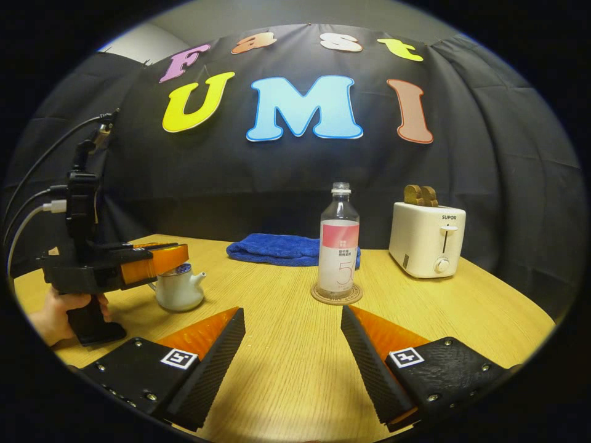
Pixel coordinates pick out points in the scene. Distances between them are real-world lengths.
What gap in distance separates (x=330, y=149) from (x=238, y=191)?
1.034ft

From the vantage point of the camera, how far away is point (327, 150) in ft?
1.77

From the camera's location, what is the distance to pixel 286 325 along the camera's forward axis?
8.77 inches

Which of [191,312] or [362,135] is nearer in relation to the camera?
[191,312]

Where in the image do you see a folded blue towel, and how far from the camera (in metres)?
(279, 249), 0.465 metres

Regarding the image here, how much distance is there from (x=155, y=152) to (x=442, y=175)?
1.06 m

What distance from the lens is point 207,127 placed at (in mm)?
553

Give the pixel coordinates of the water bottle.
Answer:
(337, 246)

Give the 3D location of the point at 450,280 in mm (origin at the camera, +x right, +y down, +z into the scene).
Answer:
(333, 140, 302)

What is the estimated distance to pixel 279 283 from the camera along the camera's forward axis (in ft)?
1.16

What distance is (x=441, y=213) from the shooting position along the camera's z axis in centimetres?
29.2

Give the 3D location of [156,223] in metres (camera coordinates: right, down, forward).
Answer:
(-0.563, 0.006, 0.649)

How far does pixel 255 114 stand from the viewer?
1.765ft

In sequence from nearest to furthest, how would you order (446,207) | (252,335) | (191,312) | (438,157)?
(252,335) → (191,312) → (446,207) → (438,157)

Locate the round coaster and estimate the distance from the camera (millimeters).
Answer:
(337, 295), 287 millimeters

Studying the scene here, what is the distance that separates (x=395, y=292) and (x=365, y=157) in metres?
0.43

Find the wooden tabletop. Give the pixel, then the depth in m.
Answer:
[291, 368], 0.144 m

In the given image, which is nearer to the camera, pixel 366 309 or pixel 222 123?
pixel 366 309

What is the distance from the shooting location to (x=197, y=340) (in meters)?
0.08

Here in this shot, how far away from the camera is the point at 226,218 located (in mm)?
615

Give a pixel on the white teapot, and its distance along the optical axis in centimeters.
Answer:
(176,290), 22.0 centimeters

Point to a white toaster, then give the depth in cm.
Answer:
(427,239), 31.1 cm

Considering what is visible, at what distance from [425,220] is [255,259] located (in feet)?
1.26
